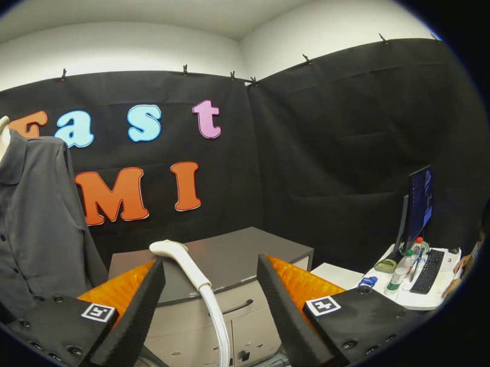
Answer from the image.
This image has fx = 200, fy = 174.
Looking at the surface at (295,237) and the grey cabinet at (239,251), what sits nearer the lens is the grey cabinet at (239,251).
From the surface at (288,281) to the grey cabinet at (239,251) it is 43.4 centimeters.
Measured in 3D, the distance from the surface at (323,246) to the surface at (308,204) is 31.9 centimeters.
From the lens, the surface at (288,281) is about 10.7 centimeters away.
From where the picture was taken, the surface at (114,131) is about 86.4 centimeters away.
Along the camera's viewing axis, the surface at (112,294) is 7.6 centimeters out.
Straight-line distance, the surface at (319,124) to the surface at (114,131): 117.6 centimeters.
